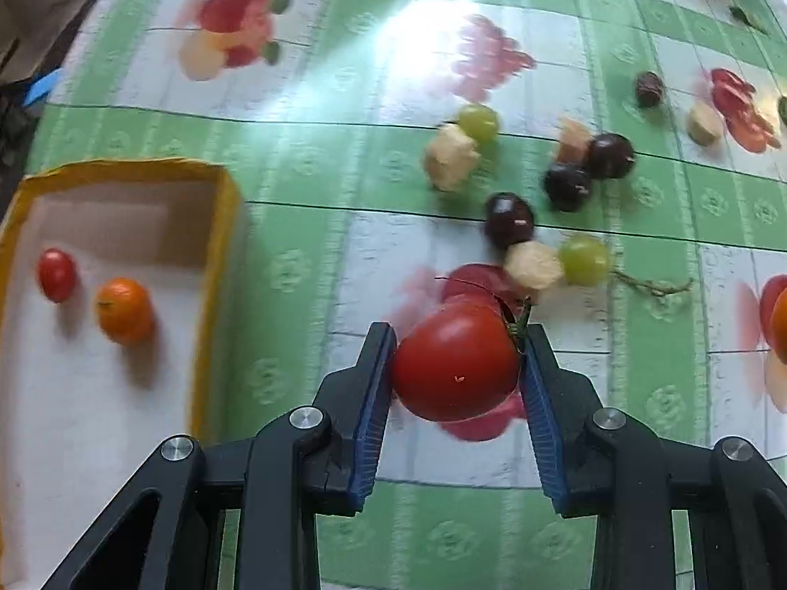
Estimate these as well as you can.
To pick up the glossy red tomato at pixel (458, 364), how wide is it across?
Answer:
3.4 centimeters
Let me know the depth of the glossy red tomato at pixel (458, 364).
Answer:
10.4 centimeters
